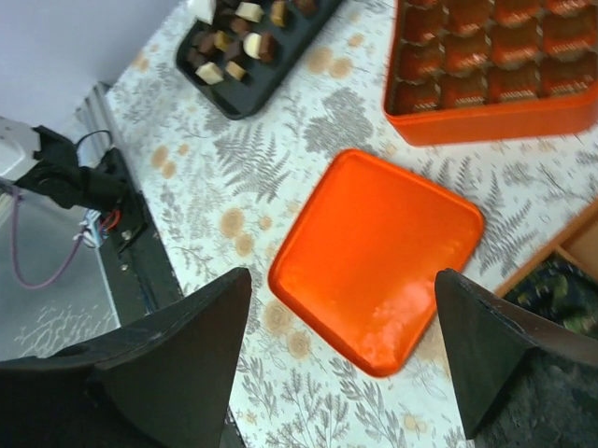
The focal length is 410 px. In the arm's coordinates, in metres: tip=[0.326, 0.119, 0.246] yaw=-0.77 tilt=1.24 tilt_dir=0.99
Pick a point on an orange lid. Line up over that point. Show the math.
Orange lid: at (374, 252)
Going straight down, the gripper lands at: (475, 324)
Gap right in the picture ≈ -0.093 m
Gap up in the picture ≈ 0.076 m
Picture right, in the arm's axes = (cos(yaw), sin(yaw)) = (cos(-0.77), sin(-0.77)) = (0.718, -0.696)
Picture up, in the arm's axes = (-sin(yaw), cos(yaw)) = (0.696, 0.718)
Move = gap right × picture right + gap up × picture up = -0.093 × (0.718, -0.696) + 0.076 × (0.696, 0.718) = (-0.014, 0.119) m
Goal = tip + move = (0.326, 0.119) + (-0.014, 0.119) = (0.312, 0.238) m
Length of the move = √((-0.014)² + 0.119²) = 0.120 m
Lined up before the move (within 0.02 m)? 0.120 ≥ 0.02, so no
